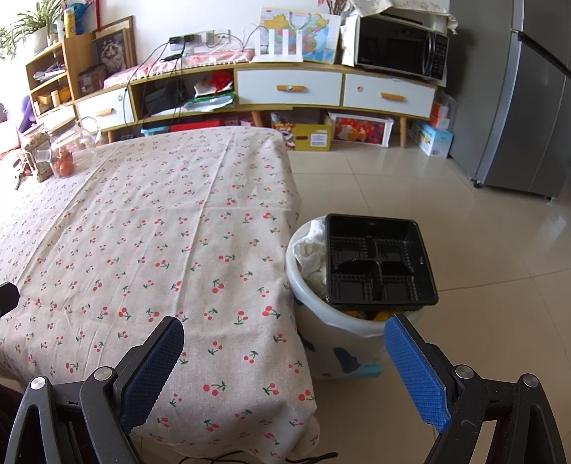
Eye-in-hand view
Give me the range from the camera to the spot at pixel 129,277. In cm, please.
Estimated at 26.0 cm.
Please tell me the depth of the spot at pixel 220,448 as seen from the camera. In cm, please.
I'd say 16.0 cm.
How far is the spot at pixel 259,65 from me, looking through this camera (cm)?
Maybe 90.2 cm.
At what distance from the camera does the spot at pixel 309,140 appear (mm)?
The camera is 1097 mm from the spot at pixel 309,140.
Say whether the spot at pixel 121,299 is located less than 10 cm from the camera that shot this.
No.
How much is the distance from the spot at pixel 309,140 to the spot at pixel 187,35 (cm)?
91.1 cm or so.
